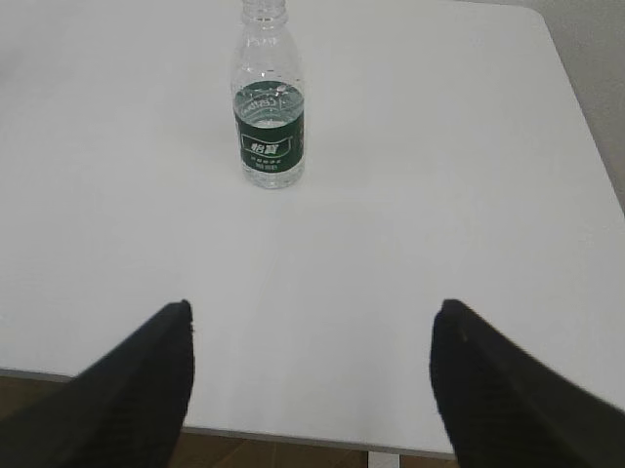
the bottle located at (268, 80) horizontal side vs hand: Left
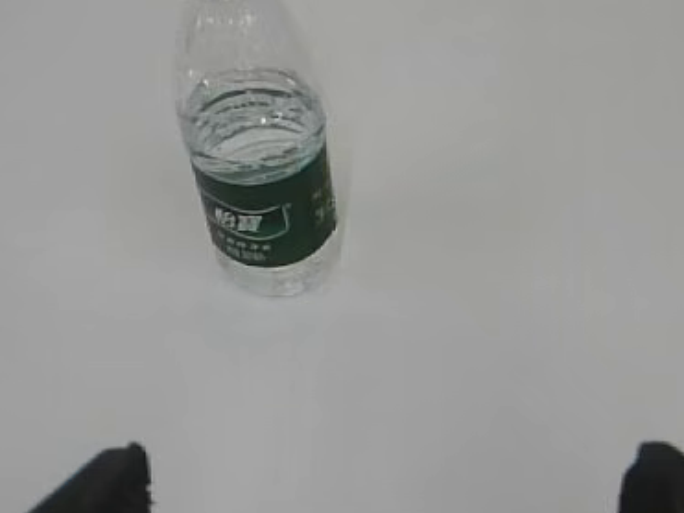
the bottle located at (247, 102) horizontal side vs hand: Left
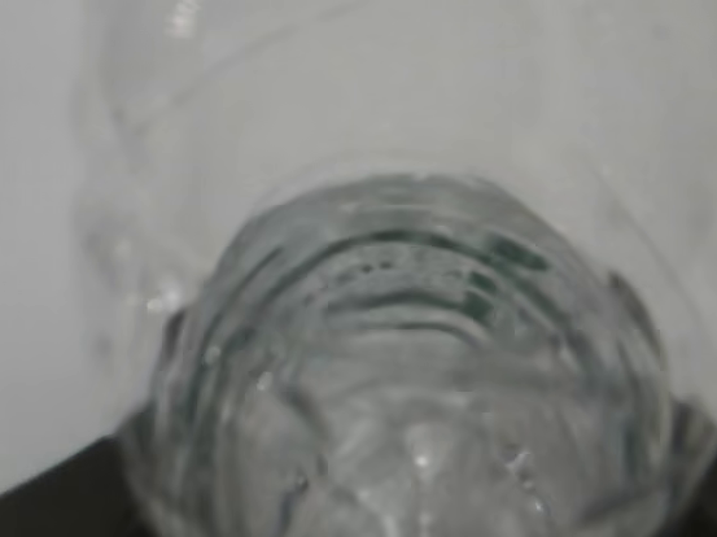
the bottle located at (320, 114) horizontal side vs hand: Left
